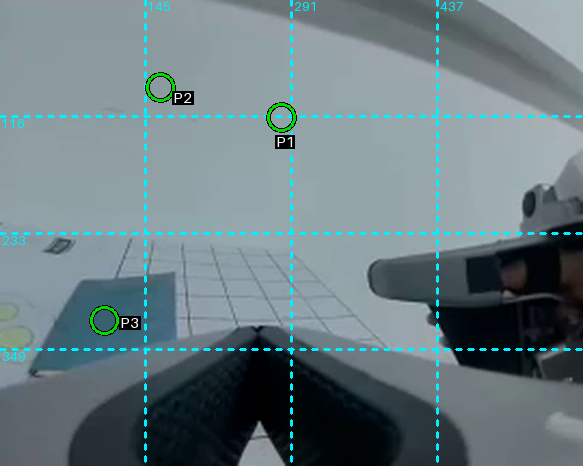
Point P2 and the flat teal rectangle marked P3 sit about 20 in from each other.
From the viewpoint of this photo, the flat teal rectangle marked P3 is 14 in away.
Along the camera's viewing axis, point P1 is 29 in out.
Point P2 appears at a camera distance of 24 in.
